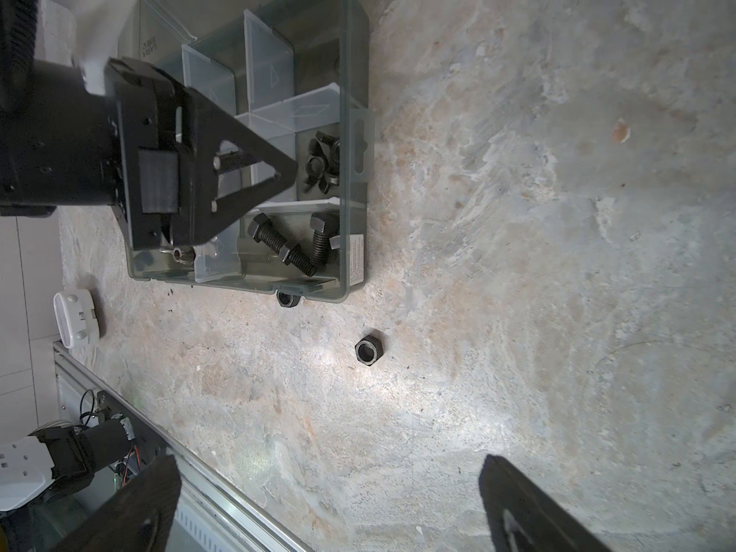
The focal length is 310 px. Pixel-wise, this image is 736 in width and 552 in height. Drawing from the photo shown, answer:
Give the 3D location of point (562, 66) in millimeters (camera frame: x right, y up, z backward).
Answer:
(109, 112, -202)

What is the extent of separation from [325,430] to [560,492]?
19.0 cm

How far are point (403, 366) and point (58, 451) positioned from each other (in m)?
0.50

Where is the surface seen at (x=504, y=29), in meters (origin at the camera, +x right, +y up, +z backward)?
(0.081, 0.140, -0.212)

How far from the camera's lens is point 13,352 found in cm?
52.3

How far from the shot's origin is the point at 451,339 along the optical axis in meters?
0.24

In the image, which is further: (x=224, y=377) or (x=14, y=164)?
(x=224, y=377)

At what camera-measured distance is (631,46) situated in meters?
0.19

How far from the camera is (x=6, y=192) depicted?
11.9 centimetres

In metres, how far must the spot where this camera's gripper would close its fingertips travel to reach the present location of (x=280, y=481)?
0.30

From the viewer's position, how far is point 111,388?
49.0 cm

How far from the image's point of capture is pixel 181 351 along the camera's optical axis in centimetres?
38.7

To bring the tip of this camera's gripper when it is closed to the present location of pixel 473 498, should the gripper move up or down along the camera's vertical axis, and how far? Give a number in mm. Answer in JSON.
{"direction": "down", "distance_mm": 107}

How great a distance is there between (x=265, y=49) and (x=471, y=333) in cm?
25.5

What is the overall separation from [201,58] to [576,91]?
0.28m

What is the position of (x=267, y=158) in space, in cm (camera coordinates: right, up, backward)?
(-6.2, 6.6, -18.6)

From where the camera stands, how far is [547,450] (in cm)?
22.1

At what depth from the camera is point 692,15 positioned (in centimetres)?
18.2

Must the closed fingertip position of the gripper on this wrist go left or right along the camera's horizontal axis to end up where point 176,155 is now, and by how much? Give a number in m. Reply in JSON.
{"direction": "left", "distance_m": 0.086}

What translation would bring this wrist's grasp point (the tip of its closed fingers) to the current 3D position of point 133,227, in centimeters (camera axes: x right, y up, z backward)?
(-10.9, 8.0, -5.8)

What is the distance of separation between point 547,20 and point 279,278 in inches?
10.12

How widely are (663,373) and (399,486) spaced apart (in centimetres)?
20.0

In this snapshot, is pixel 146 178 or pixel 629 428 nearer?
pixel 146 178

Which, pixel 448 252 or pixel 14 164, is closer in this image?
pixel 14 164

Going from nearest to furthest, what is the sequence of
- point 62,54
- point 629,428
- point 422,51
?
point 629,428
point 422,51
point 62,54

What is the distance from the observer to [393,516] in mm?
274

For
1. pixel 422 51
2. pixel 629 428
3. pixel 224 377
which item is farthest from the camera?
pixel 224 377
